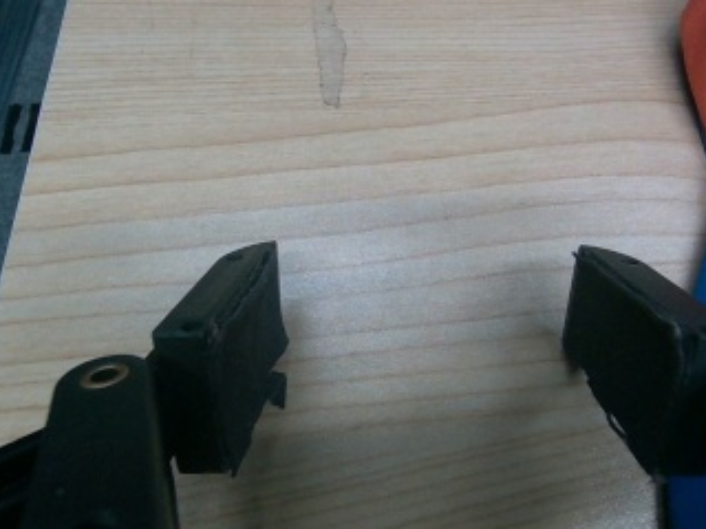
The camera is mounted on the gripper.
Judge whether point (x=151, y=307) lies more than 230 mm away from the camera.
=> No.
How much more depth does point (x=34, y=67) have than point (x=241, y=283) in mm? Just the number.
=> 952
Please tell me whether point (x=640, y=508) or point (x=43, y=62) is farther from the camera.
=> point (x=43, y=62)
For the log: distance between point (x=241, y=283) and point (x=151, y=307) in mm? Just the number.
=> 43
